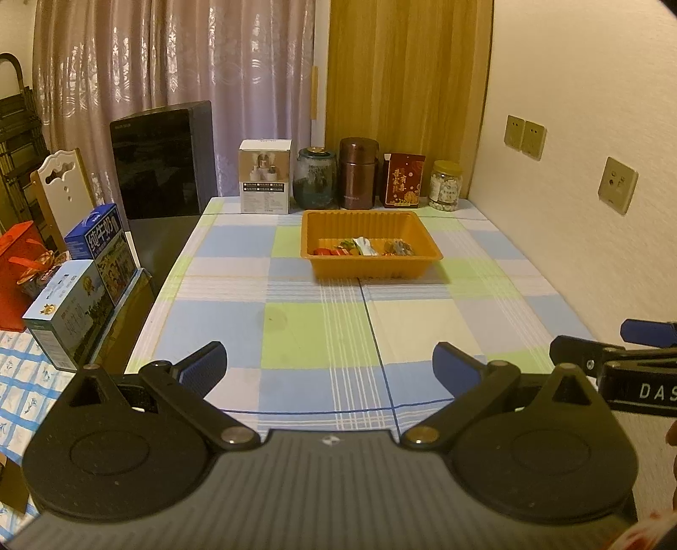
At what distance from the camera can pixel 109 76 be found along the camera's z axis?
1.23m

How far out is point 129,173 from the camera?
2.963 ft

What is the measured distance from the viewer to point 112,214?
868 mm

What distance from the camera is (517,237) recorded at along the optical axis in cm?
76.4

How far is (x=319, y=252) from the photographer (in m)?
0.65

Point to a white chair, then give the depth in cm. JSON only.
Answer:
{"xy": [64, 191], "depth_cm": 102.6}

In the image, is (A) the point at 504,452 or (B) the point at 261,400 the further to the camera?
(B) the point at 261,400

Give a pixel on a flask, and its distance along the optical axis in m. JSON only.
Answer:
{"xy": [358, 172], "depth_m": 0.838}

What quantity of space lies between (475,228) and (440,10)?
2.203 ft

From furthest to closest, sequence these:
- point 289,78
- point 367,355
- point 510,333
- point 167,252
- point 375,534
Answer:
point 289,78 > point 167,252 > point 510,333 > point 367,355 > point 375,534

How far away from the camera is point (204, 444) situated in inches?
2.17

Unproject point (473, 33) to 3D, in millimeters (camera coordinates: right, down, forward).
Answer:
(436, -715, 689)

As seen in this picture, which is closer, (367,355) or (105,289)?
(367,355)

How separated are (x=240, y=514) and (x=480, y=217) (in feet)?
3.32

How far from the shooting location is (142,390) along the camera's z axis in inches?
3.14

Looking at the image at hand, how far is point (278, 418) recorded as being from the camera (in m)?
0.36

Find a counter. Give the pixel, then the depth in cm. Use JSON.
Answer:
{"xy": [339, 322], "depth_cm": 52.4}

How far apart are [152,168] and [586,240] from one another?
1.25 metres

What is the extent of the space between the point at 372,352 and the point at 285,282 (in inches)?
8.92

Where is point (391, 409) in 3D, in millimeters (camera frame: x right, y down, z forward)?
(81, 188, 383)
